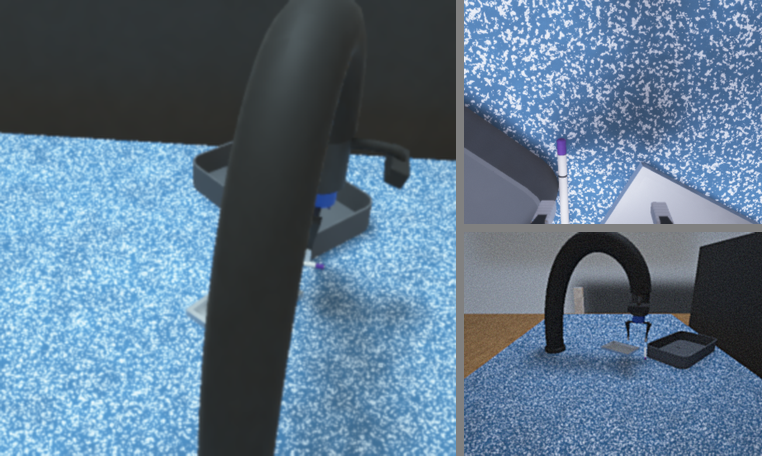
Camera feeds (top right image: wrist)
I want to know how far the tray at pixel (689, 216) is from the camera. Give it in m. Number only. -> 0.23
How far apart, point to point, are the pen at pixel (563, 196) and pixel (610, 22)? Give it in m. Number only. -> 0.15
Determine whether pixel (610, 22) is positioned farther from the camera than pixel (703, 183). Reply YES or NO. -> NO
